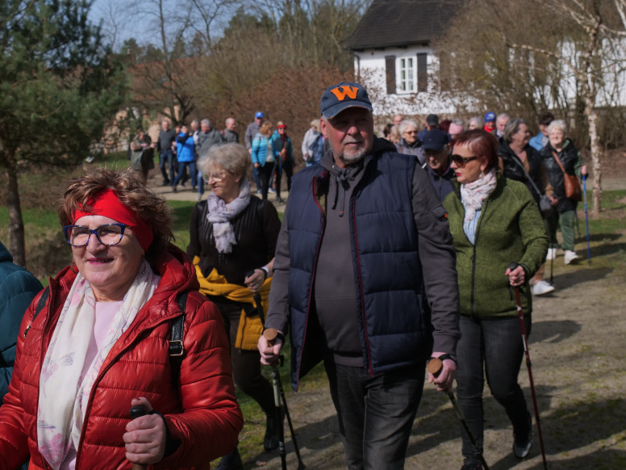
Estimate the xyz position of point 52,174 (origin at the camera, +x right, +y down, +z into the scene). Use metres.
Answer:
(-6.18, -1.45, 18.40)

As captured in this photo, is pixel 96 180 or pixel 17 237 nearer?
pixel 96 180

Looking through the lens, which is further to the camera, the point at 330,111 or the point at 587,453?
the point at 587,453

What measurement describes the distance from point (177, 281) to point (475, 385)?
2595mm

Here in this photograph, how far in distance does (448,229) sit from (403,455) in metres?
1.04

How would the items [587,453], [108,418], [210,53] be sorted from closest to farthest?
1. [108,418]
2. [587,453]
3. [210,53]

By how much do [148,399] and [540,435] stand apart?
315cm

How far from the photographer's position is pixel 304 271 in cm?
358

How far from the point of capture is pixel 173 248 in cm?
280

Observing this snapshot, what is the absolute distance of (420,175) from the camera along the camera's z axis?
11.6 ft

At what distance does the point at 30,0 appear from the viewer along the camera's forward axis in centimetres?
1657

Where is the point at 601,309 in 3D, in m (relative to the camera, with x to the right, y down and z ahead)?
(3.23, 0.83, 8.64)

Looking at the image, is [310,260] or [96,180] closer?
[96,180]

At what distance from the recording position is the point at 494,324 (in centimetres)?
469

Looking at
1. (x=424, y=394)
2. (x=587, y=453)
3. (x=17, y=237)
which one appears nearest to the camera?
(x=587, y=453)

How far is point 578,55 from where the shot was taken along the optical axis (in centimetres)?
2128

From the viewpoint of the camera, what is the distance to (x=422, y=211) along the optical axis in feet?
11.3

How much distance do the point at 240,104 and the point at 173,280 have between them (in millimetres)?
25715

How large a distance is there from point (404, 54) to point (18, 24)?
2591 centimetres

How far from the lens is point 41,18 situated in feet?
54.1

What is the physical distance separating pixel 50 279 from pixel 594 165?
1371 centimetres

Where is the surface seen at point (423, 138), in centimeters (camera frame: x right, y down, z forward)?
(94, -82, 651)

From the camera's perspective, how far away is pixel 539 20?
68.0 ft
